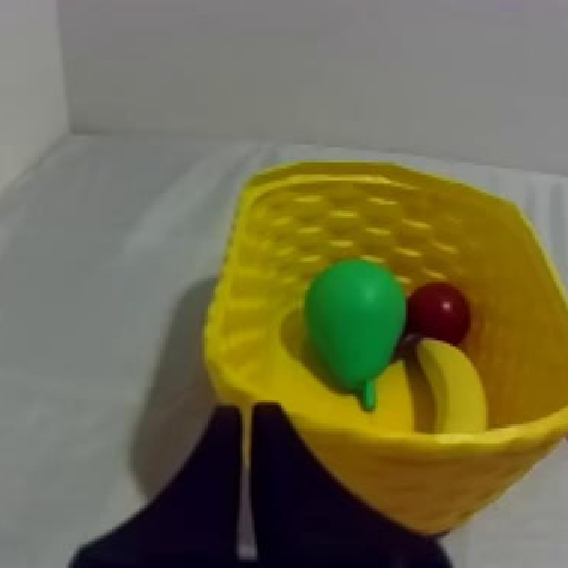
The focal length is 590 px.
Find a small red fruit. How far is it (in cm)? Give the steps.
Pixel: (438, 313)
Opposite edges: (434, 337), (444, 283)
Apparent span = √((444 - 434)² + (337 - 283)²) = 55 px
Actual span ≈ 3.6 cm
Depth = focal length × actual span / apparent span = 590 × 3.6 / 55 = 38.6 cm
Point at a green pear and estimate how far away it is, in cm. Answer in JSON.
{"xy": [352, 321], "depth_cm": 35.3}
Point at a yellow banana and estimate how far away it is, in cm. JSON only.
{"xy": [452, 392], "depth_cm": 33.2}
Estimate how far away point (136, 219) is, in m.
0.555
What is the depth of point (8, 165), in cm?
61.4
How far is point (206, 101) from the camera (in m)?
0.689
